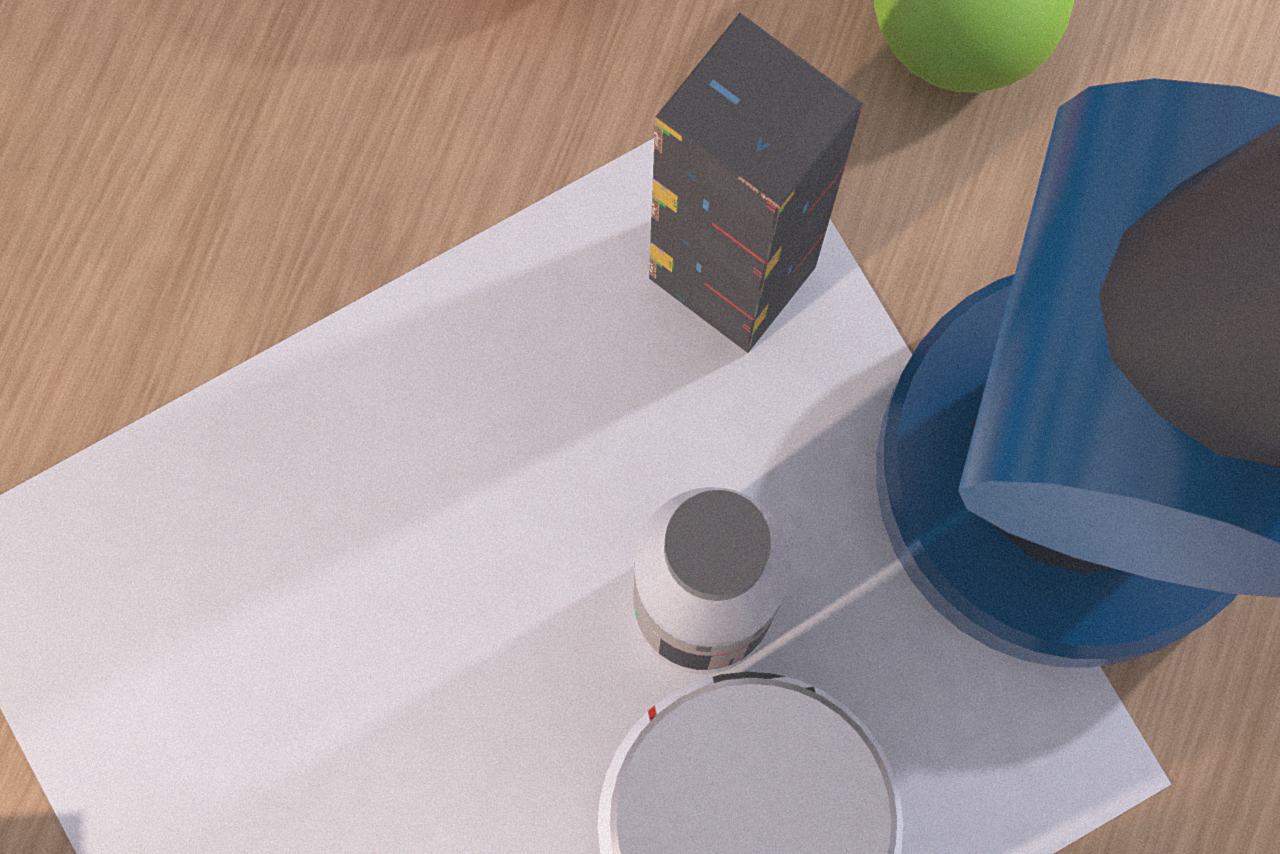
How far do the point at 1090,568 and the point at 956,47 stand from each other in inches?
6.99

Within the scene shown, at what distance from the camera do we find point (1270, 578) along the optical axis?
2.246 ft

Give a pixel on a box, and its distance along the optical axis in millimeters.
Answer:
(746, 180), 716 millimeters

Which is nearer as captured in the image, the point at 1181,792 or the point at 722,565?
the point at 722,565

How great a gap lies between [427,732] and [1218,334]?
1.200ft

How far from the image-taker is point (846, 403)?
89.1 cm

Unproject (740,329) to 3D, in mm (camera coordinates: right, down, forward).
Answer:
(33, -32, 870)

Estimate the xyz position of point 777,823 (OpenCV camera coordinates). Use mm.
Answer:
(39, 113, 744)

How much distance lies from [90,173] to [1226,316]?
46.1 cm

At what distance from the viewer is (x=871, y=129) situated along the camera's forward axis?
911mm

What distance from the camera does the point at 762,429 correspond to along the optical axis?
35.01 inches

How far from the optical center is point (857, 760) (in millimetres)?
747

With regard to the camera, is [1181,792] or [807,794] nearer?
[807,794]

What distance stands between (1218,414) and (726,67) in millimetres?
183

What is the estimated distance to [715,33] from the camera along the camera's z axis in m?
0.917

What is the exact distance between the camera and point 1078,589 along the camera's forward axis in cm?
84.4

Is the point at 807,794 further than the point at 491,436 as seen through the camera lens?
No

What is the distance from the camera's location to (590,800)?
86.5 cm
